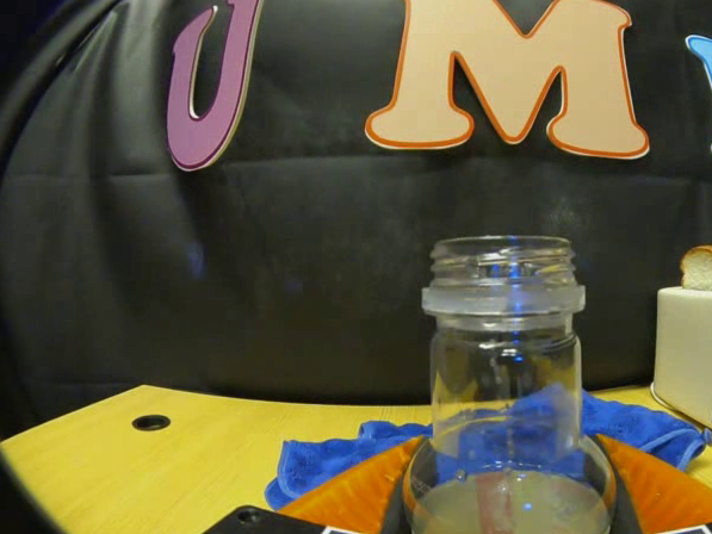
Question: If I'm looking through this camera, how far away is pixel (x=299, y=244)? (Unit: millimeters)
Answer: about 439 millimeters

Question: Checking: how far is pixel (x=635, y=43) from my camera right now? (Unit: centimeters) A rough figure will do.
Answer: about 32 centimeters

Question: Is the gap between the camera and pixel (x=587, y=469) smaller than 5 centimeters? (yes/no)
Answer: no

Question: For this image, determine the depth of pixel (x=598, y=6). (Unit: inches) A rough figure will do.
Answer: about 13 inches

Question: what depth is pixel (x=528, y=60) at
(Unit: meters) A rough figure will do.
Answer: about 0.35 meters

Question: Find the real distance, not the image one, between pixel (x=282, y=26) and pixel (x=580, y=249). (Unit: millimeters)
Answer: about 524 millimeters

